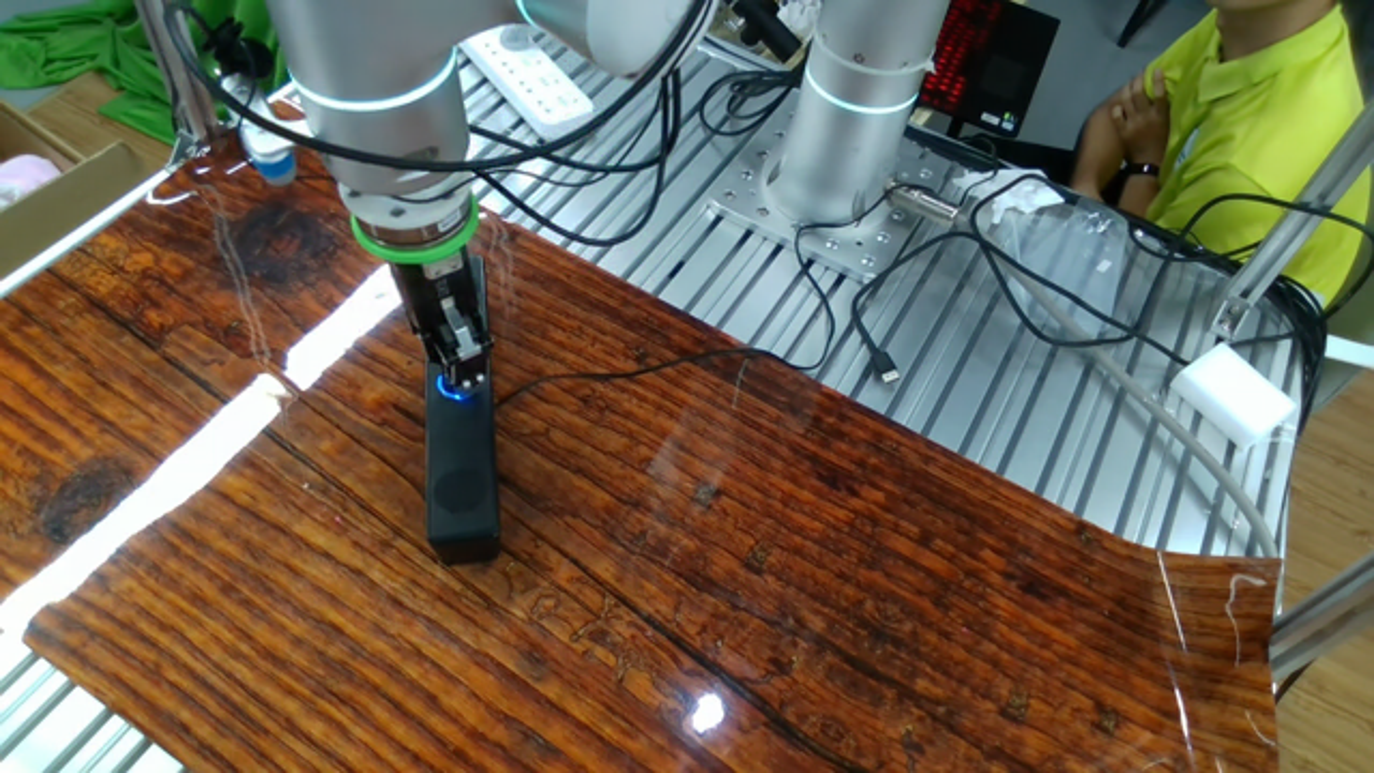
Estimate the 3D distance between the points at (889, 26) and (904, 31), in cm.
1.6
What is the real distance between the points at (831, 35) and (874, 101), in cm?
8.1
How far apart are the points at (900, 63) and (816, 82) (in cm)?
9.3
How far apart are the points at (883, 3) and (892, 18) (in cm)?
1.7
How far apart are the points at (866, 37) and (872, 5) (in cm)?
3.2
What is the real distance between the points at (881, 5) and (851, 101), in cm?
10.9
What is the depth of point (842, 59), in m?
0.978
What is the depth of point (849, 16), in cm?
94.7
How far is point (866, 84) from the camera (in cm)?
98.8
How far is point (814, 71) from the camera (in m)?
1.020
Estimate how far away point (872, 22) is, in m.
0.937
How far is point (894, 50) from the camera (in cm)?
95.5
